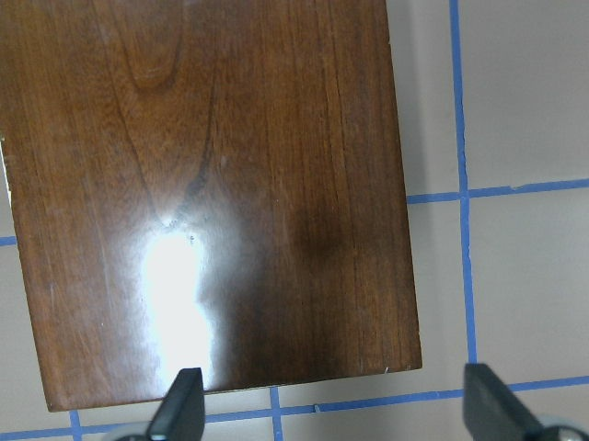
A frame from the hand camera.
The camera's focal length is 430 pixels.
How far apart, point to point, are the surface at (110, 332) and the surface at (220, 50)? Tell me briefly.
About 20.1 cm apart.
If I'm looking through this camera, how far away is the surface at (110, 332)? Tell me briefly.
Maybe 28.9 cm.
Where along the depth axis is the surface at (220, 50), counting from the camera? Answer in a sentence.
It's 27.5 cm away.
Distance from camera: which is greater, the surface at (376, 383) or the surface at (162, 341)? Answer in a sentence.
My answer is the surface at (376, 383).
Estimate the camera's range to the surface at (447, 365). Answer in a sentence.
It's about 51.8 cm away.
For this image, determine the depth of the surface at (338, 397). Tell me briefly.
51.9 cm or so.
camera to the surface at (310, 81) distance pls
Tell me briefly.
Close to 27.7 cm.
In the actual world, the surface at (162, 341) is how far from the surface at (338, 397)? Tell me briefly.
Best guess: 30.0 cm.
